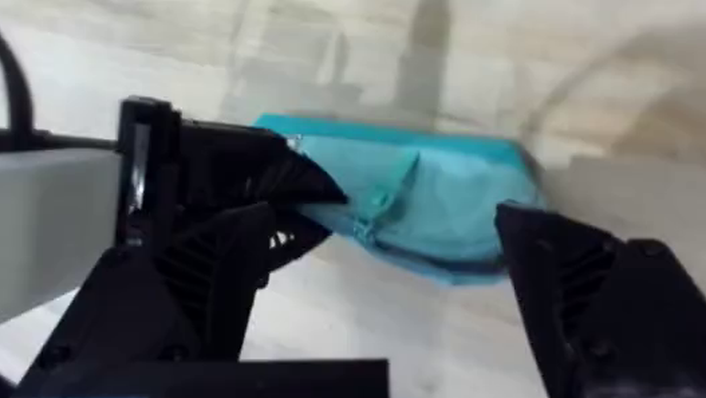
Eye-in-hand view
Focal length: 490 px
Could you estimate how far pixel (490, 178) is from the camera?
29 cm

Could you estimate how far pixel (205, 165) is from the camera?
25 cm

Could you estimate how far pixel (529, 168) is from the camera?
32 cm

Could you estimate how far pixel (493, 288) is from the camera?
34 cm

Could you estimate how far pixel (441, 111) is from the camera?
34 cm

